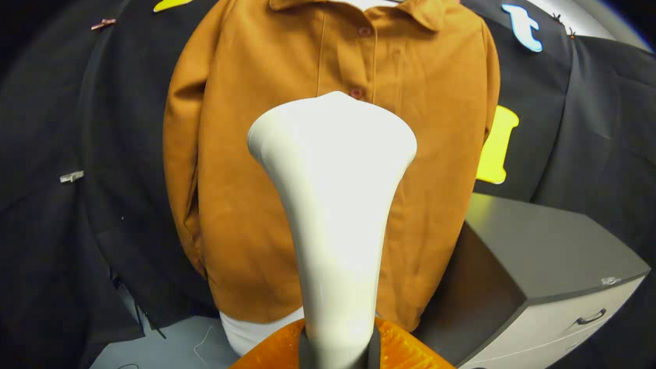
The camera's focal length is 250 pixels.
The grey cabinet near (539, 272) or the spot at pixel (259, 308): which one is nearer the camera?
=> grey cabinet near (539, 272)
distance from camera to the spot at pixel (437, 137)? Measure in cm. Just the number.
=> 29
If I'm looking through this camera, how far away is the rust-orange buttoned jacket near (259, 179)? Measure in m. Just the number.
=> 0.30
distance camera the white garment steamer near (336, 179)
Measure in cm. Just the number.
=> 11
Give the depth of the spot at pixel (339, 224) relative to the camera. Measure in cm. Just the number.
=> 11
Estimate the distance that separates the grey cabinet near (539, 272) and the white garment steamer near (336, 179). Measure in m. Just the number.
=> 0.26
